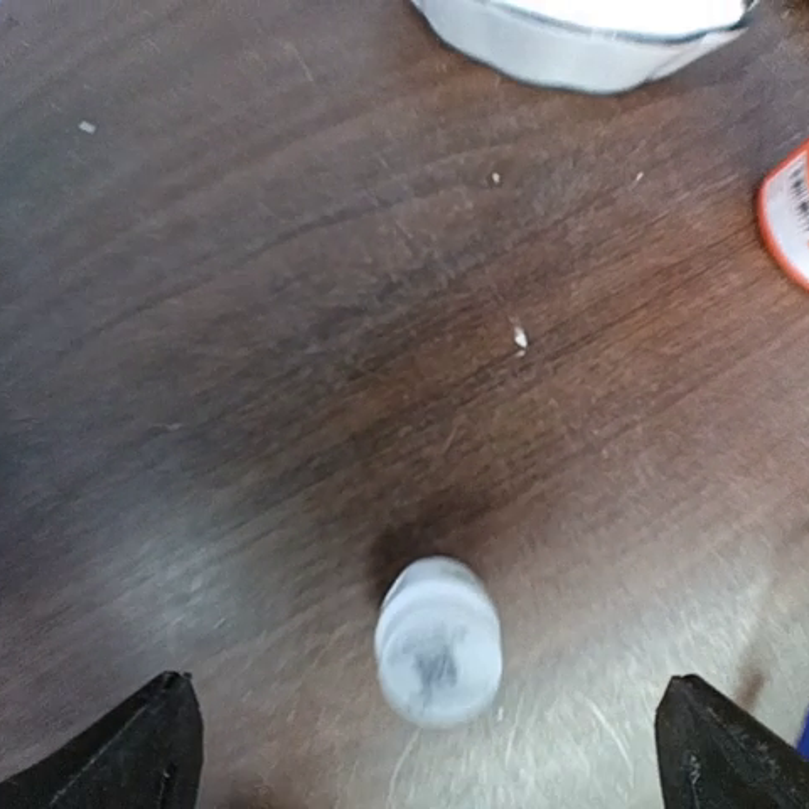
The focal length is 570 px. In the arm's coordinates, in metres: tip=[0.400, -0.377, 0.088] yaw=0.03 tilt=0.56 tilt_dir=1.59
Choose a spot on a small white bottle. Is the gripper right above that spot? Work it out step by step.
Small white bottle: pixel (437, 631)
Going straight down, the gripper lands at: (430, 690)
Offset right in the image ≈ 0.001 m
Offset up in the image ≈ 0.013 m
Image right, in the arm's axes = (cos(yaw), sin(yaw)) = (cos(0.03), sin(0.03)) = (1.000, 0.030)
Image up, in the arm's axes = (-sin(yaw), cos(yaw)) = (-0.030, 1.000)
Move = offset right · image right + offset up · image up = 0.001 · (1.000, 0.030) + 0.013 · (-0.030, 1.000) = (0.001, 0.013) m
New position = tip + move = (0.400, -0.377) + (0.001, 0.013) = (0.401, -0.364) m
Distance to move = √(0.001² + 0.013²) = 0.013 m
Lined up (within 0.02 m)? 0.013 < 0.02, so yes
